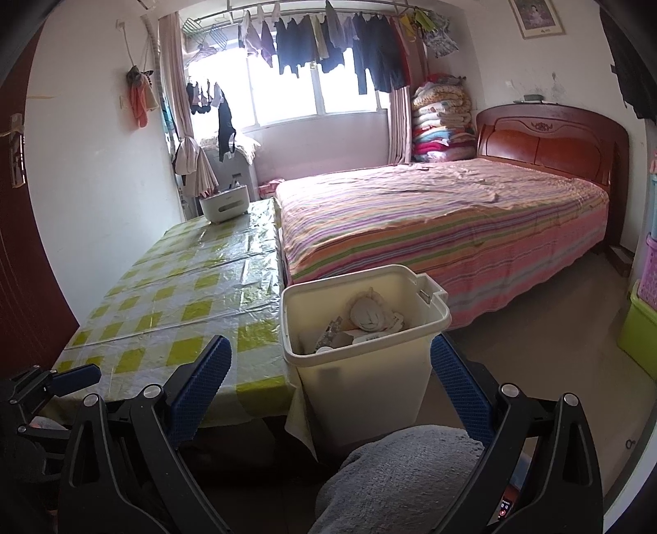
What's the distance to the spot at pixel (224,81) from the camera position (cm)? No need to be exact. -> The spot at pixel (224,81) is at a depth of 216 centimetres.
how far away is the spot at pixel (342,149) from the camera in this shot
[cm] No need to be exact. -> From the lens, the spot at pixel (342,149) is about 286 centimetres away.
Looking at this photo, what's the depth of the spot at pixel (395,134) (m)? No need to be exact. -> The estimated depth of the spot at pixel (395,134) from the camera is 2.74 metres.
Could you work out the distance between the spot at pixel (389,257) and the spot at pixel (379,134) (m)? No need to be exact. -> The spot at pixel (389,257) and the spot at pixel (379,134) are 2.85 metres apart.
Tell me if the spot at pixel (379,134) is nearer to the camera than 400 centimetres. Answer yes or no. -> yes
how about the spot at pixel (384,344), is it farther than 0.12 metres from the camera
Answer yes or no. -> yes
